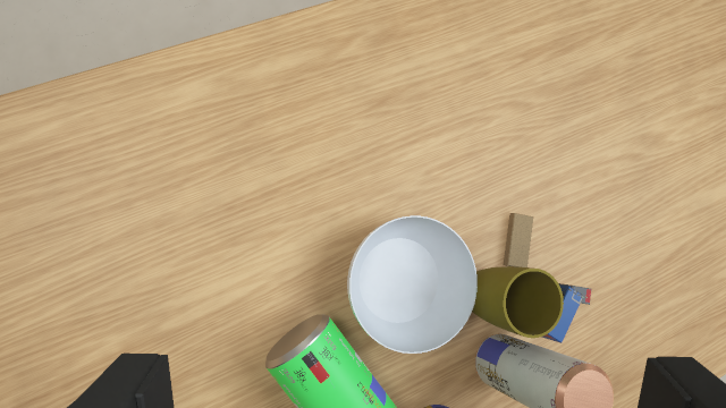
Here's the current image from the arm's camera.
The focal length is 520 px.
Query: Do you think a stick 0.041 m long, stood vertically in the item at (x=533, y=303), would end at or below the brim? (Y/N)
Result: Y
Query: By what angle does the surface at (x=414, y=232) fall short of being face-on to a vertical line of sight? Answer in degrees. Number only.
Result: 51
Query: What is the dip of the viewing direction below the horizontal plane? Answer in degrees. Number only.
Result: 74
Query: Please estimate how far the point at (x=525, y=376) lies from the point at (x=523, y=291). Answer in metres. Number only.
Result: 0.088
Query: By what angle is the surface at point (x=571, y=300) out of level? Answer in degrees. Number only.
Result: 1
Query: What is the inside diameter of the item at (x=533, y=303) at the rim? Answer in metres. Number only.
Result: 0.053
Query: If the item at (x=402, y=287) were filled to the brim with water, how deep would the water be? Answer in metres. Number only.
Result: 0.042
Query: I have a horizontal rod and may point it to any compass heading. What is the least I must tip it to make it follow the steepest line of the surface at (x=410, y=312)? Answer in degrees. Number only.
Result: 0
